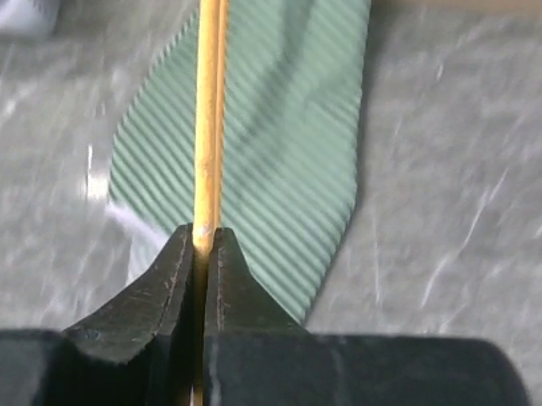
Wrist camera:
How far away from the viewer does pixel (135, 304) sit in inches? Answer: It's 3.5in away.
the depth at pixel (92, 341) in inches? Answer: Somewhere near 2.7in.
How far apart are pixel (135, 304) and pixel (92, 341) in real space, point to point in inches? Answer: Straight line: 0.8in.
How far is pixel (181, 28) to pixel (497, 317) in inches? Answer: Best guess: 15.4in.
What depth does the camera see pixel (437, 204) at in inches? Answer: Roughly 17.6in from the viewpoint.
Pixel (181, 28) — depth in inches? Answer: About 20.7in.
